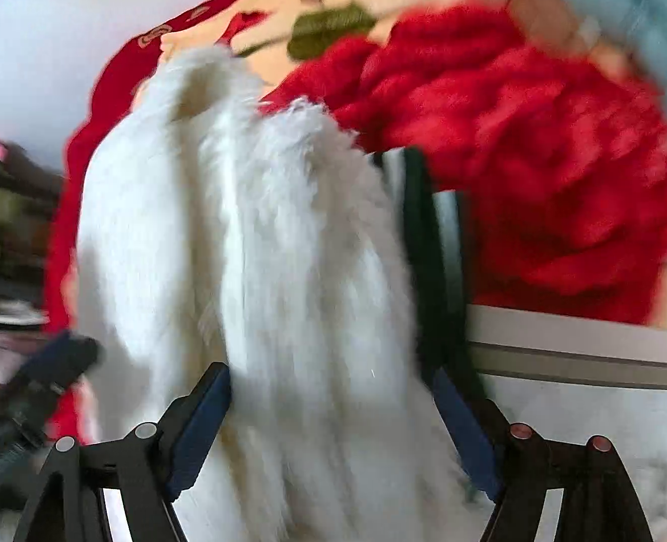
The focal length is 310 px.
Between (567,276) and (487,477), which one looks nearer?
(487,477)

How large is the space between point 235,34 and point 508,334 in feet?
1.769

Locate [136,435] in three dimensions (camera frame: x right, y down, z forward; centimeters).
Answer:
(-5.4, 4.4, 6.2)

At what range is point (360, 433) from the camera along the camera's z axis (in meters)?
0.114

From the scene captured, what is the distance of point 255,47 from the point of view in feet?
0.981

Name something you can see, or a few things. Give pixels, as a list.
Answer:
- red knit [536,169]

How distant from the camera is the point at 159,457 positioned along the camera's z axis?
0.059 m

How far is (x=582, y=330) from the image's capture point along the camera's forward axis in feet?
0.470

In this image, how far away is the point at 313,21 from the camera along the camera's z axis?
25.4 cm

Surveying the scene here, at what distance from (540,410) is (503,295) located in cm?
7.9

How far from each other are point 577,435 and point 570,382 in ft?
0.130

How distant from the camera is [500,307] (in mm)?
164

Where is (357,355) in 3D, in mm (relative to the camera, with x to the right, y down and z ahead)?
(10, 33, 117)

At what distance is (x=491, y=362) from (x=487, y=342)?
12 millimetres

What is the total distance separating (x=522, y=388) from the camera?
5.94 inches

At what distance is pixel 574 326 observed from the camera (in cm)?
14.5
